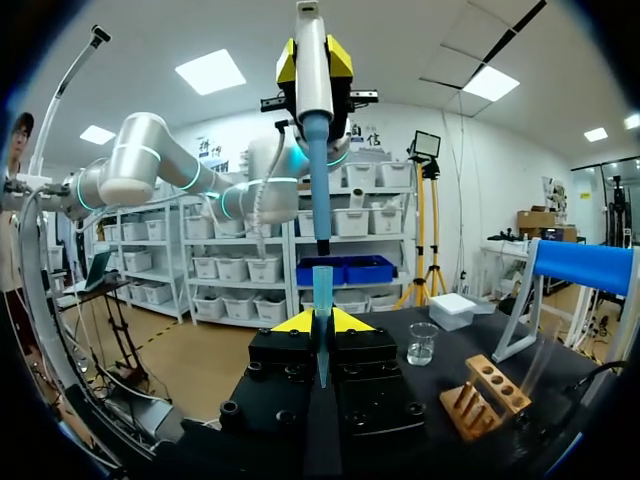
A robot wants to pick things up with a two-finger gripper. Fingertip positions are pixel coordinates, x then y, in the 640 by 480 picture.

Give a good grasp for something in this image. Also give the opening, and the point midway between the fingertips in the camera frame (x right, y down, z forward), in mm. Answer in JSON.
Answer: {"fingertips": [[403, 340], [440, 342]], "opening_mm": 86, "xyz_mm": [212, 235, 378]}

